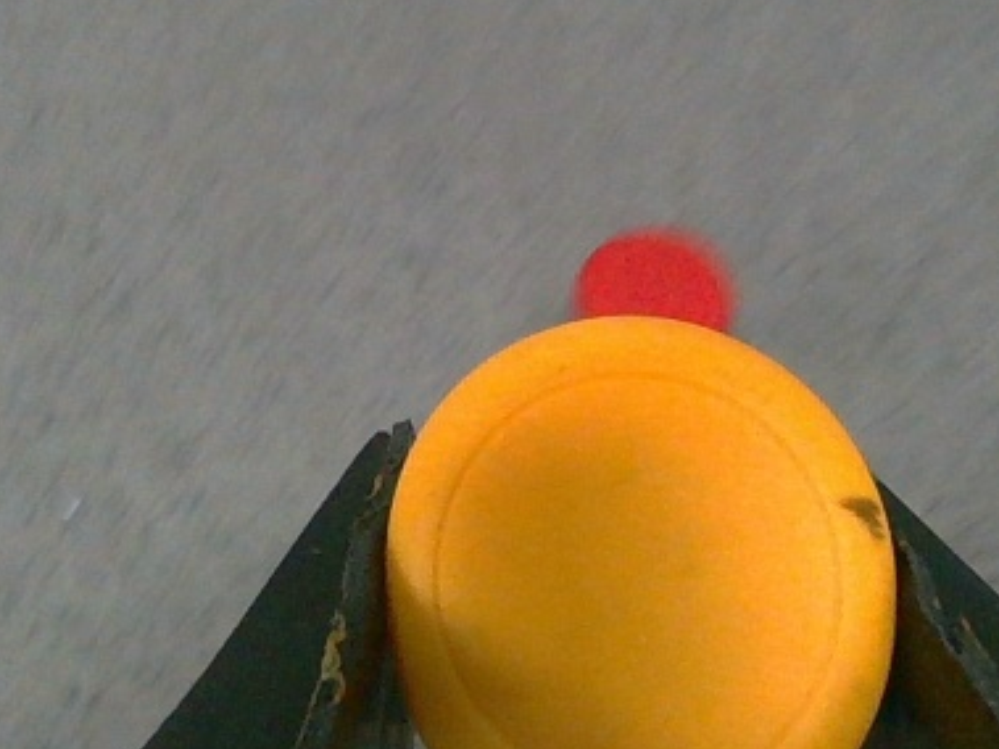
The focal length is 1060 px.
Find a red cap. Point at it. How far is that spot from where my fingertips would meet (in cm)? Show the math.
Where the fingertips would meet: pixel (595, 422), depth: about 10.2 cm
Red cap: pixel (649, 280), depth: about 24.8 cm
Forward = object depth - fingertip depth = 24.8 - 10.2 = 14.6 cm
Right of the fingertips: about 2.8 cm
Down from the fingertips: about -0.7 cm
Straight-line distance = sqrt(forward^2 + right^2 + down^2) = sqrt(14.6^2 + 2.8^2 + (-0.7)^2) = 14.9 cm
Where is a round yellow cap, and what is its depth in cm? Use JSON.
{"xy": [641, 573], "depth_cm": 7.7}
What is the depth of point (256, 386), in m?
0.318
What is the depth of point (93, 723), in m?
0.262
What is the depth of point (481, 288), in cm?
33.7
